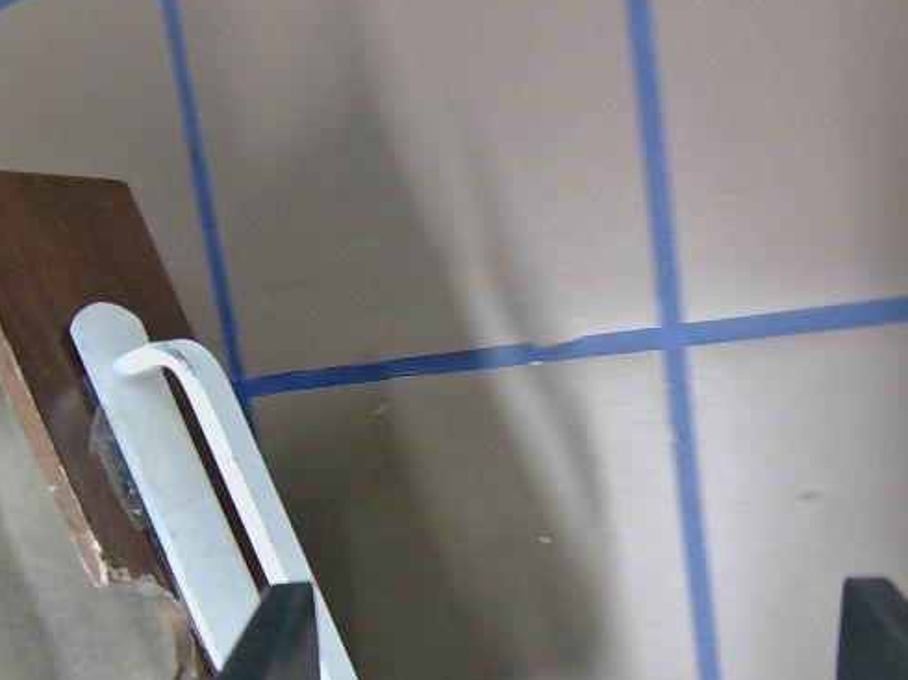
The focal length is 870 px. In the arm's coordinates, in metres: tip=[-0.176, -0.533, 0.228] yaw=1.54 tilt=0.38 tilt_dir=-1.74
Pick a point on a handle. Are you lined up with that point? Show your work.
Handle: at (212, 543)
Where the gripper would land: (748, 407)
Offset right in the picture: about -0.144 m
Offset up in the picture: about -0.027 m
Picture right, in the arm's axes = (cos(yaw), sin(yaw)) = (cos(1.54), sin(1.54)) = (0.031, 1.000)
Picture up, in the arm's axes = (-sin(yaw), cos(yaw)) = (-1.000, 0.031)
Move = offset right * picture right + offset up * picture up = -0.144 * (0.031, 1.000) + (-0.027) * (-1.000, 0.031) = (0.023, -0.145) m
Target = tip + move = (-0.176, -0.533) + (0.023, -0.145) = (-0.153, -0.678) m
Distance to move = sqrt(0.023^2 + (-0.145)^2) = 0.147 m
Lined up (within 0.02 m)? 0.147 >= 0.02, so no
